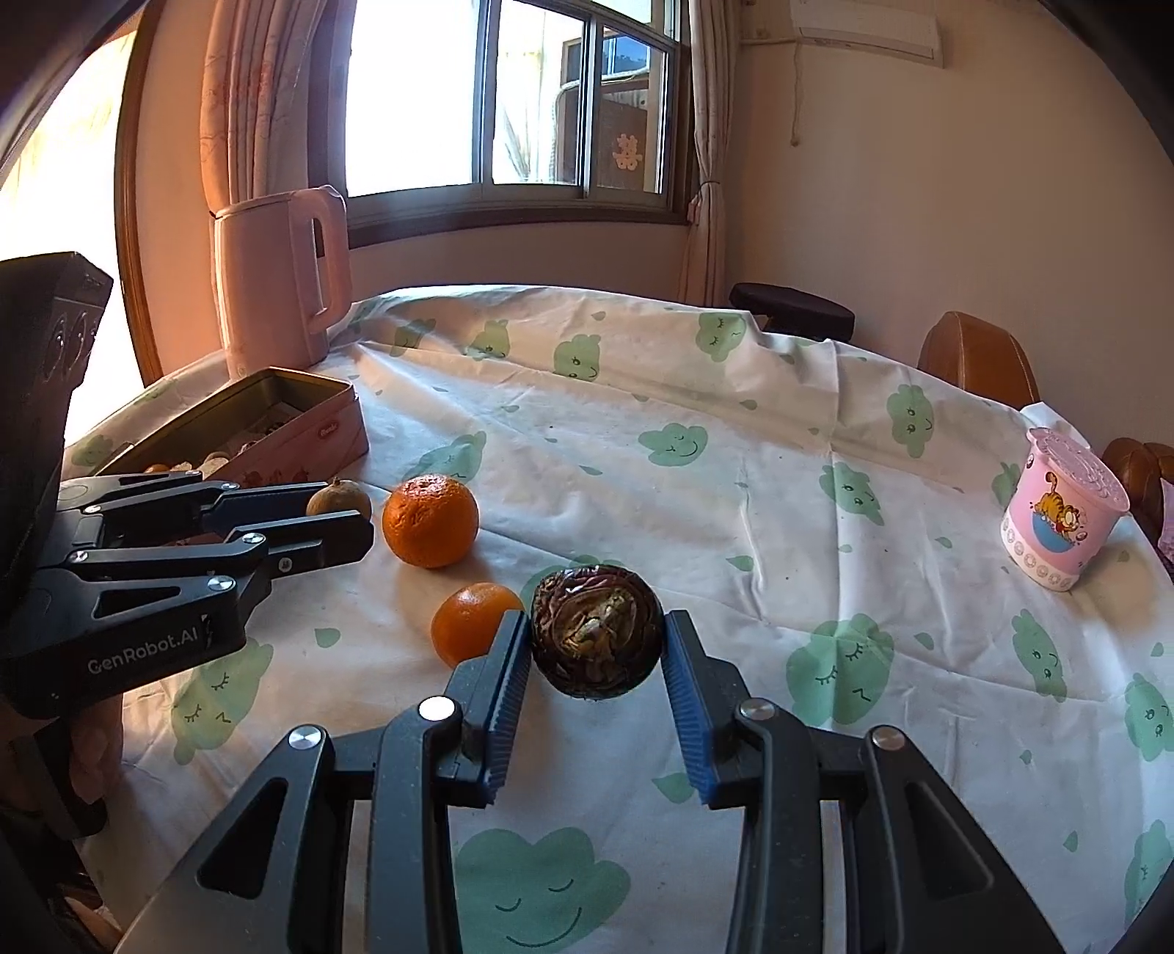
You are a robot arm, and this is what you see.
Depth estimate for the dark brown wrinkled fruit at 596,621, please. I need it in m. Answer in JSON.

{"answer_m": 0.106}

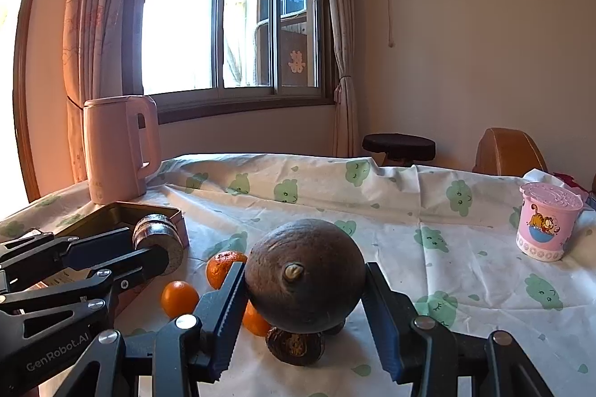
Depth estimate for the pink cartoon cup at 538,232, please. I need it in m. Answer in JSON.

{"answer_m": 0.257}

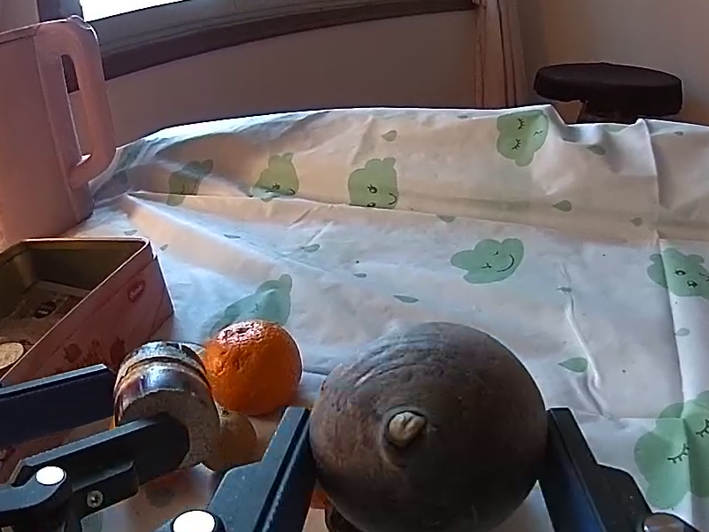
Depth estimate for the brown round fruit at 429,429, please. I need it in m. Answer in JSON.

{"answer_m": 0.090}

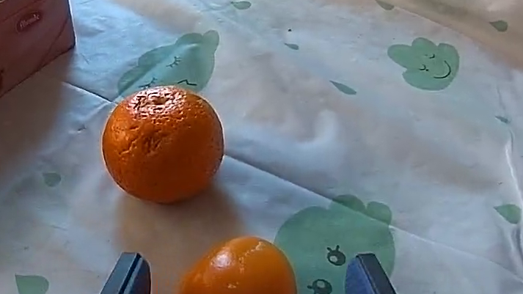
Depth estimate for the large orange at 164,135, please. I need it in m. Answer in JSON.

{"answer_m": 0.152}

